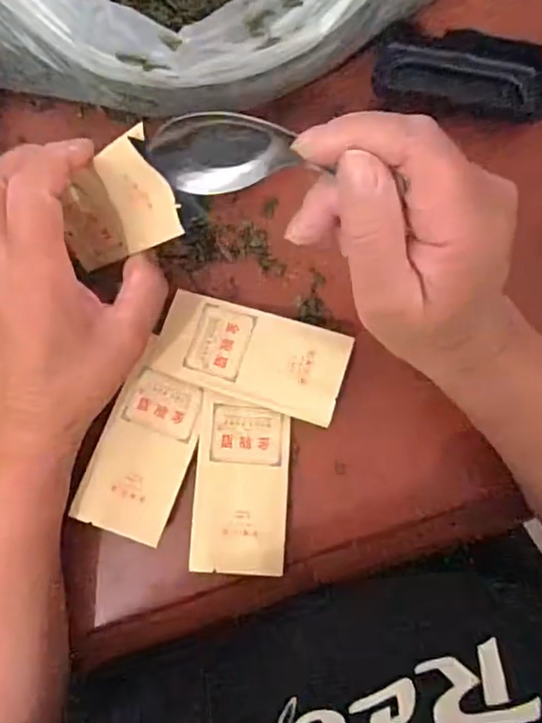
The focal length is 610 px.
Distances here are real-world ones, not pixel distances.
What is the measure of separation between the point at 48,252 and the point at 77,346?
0.05 m

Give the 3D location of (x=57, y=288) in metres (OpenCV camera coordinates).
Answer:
(-0.096, -0.032, 0.269)

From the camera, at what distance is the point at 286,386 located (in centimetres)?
34.7

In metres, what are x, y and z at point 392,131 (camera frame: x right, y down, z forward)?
(0.042, -0.079, 0.206)

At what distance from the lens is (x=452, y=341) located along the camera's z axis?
10.17 inches

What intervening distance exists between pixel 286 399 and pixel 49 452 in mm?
129

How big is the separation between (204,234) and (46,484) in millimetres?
170

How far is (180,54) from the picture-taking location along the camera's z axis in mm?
279

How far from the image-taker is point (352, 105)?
0.39 m

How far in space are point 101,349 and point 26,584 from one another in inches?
4.86

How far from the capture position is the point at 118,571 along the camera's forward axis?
0.35 metres

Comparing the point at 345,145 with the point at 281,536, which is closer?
the point at 345,145

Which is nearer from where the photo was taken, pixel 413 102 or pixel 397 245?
pixel 397 245

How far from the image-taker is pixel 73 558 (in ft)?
1.16

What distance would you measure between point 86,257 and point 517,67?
0.956ft

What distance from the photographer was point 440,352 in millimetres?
264

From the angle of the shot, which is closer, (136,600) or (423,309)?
(423,309)

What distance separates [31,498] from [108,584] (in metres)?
0.09

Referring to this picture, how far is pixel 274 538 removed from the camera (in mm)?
342

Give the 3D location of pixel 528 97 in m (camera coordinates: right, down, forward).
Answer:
(0.162, -0.167, 0.381)

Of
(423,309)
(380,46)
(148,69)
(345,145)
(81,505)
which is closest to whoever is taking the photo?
(345,145)

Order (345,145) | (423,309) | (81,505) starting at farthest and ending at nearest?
(81,505) > (423,309) > (345,145)

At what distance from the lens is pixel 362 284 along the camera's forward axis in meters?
0.24
